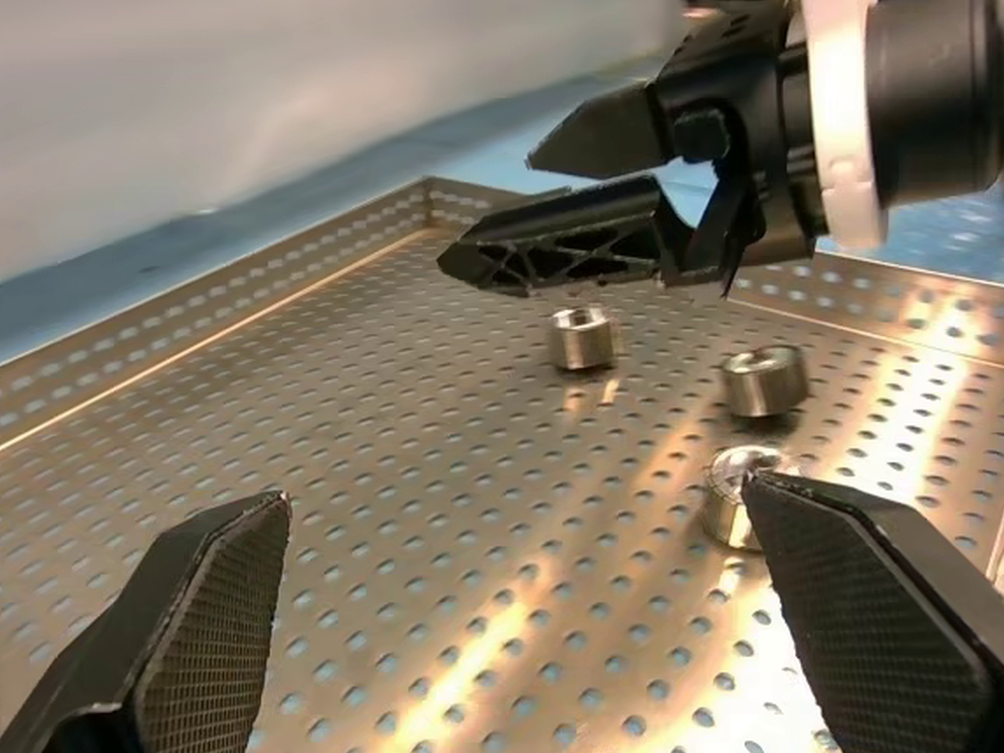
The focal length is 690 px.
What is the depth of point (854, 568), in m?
0.076
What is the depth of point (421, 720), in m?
0.209
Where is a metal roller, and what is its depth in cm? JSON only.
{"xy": [768, 379], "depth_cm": 30.2}
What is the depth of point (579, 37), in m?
0.870
